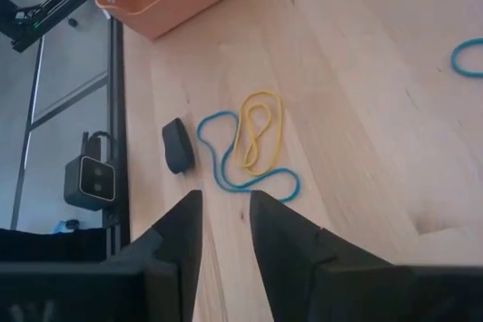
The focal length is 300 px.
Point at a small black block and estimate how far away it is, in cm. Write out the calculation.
Location: (176, 146)
Edge pixels: (164, 149), (191, 142)
Apparent size = √((191 - 164)² + (149 - 142)²) = 28 px
Real size ≈ 2.7 cm
Depth = focal length · real size / apparent size = 300 · 2.7 / 28 = 28.9 cm
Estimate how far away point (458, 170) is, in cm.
18.4
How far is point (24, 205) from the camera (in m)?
1.992
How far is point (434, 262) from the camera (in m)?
0.175
